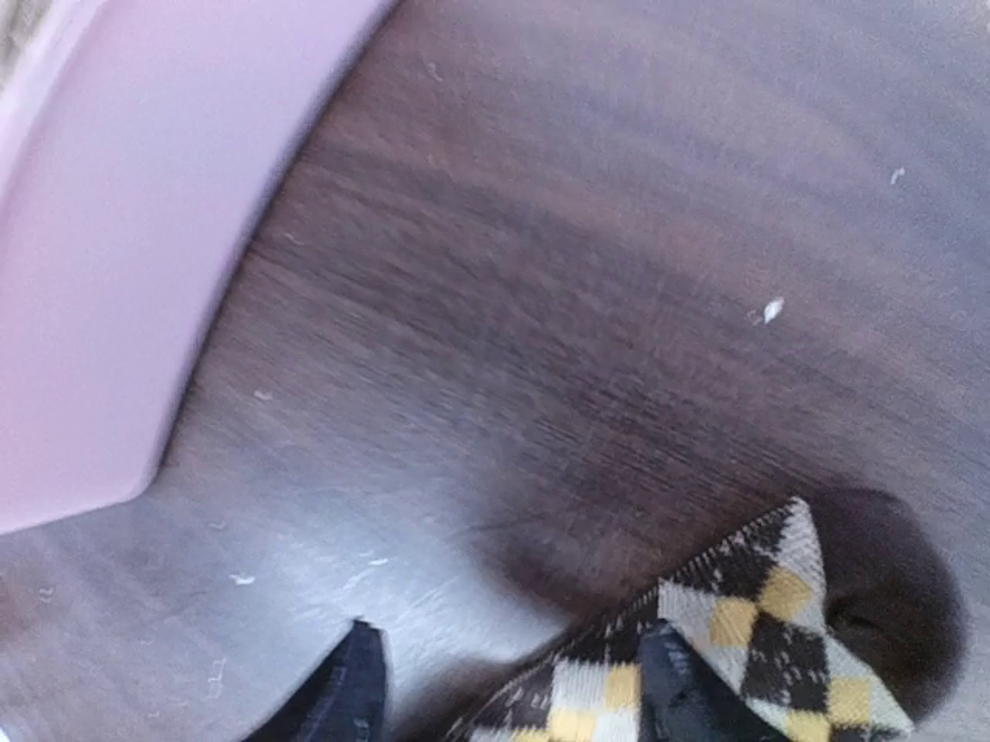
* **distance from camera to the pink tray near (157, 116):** 3.5 inches.
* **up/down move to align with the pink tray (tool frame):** Up 4.0 inches.
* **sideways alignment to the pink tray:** Left 3.1 inches.
